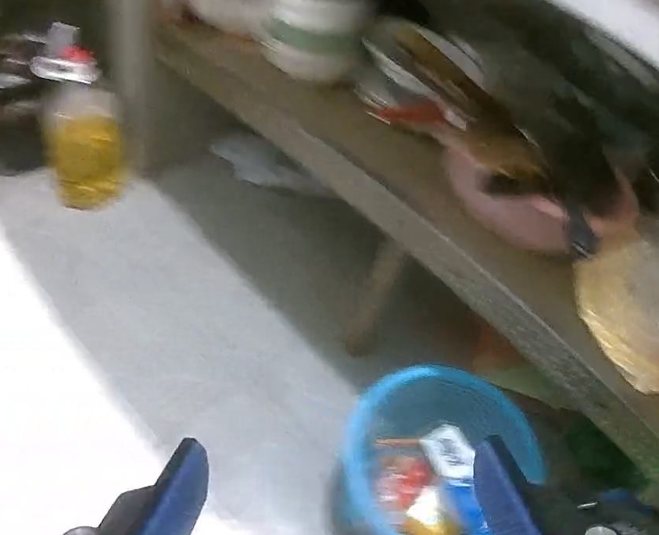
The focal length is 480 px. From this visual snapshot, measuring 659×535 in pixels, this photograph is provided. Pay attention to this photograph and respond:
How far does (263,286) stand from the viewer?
90.0cm

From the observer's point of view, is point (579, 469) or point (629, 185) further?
point (579, 469)

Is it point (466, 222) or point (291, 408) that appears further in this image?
point (291, 408)

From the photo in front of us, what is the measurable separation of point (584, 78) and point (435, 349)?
0.550 metres

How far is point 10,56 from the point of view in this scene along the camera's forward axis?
81.5 centimetres

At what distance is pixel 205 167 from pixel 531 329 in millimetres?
846

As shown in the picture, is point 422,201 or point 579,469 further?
point 579,469

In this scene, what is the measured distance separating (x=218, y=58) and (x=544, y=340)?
649 mm

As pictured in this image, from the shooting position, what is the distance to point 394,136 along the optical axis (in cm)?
65.0

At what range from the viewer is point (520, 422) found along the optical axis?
0.561 m

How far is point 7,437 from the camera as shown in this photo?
0.615 metres

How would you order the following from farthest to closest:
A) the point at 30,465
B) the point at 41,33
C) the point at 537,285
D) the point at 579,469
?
1. the point at 41,33
2. the point at 579,469
3. the point at 30,465
4. the point at 537,285

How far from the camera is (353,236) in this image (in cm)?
102.9

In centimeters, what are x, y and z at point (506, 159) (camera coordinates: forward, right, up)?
(44.6, 17.3, 11.0)

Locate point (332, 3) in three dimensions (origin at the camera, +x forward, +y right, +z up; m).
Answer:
(0.600, 0.002, 0.372)

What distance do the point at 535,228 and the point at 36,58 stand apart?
1.000 metres

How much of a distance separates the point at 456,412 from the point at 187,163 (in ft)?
2.715

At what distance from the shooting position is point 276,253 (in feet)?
3.148

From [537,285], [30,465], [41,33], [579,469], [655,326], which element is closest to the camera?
[655,326]

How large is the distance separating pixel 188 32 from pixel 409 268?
1.932ft

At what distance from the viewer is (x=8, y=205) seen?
3.031 feet

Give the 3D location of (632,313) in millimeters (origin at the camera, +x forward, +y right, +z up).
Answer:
(448, 329, -41)

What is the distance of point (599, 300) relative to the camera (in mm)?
480
